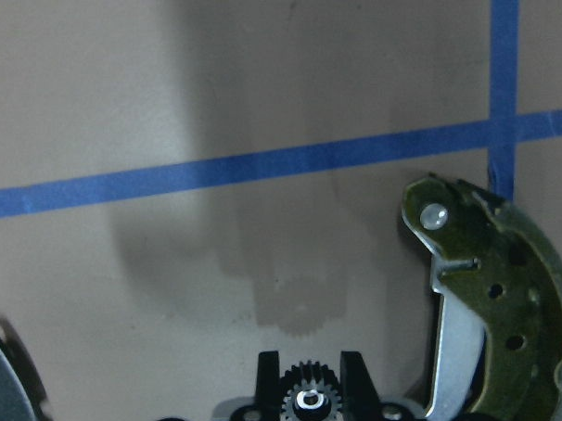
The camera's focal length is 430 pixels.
What is the depth value of the bearing gear at (312, 401)? 15 centimetres
